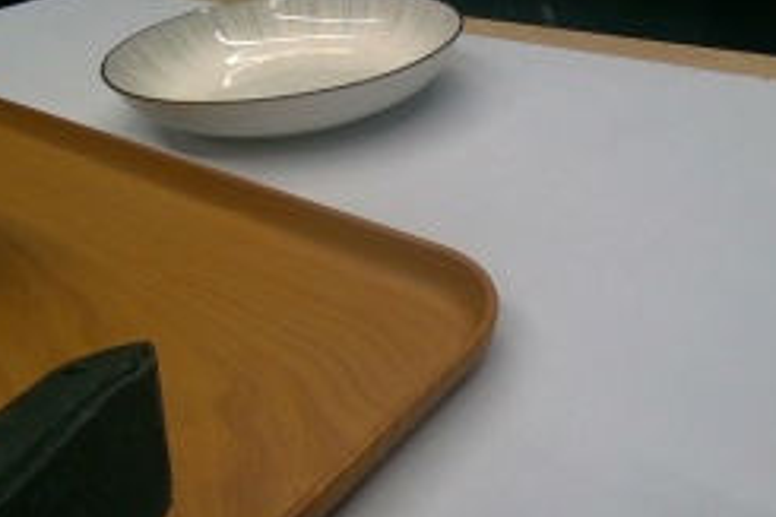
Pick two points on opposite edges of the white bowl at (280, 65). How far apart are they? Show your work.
Real span ≈ 16.2 cm
Edges: (113, 86), (449, 44)
Apparent span = √((449 − 113)² + (86 − 44)²) = 339 px
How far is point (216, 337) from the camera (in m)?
0.203
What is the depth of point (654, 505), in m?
0.151
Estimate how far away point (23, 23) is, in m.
0.506
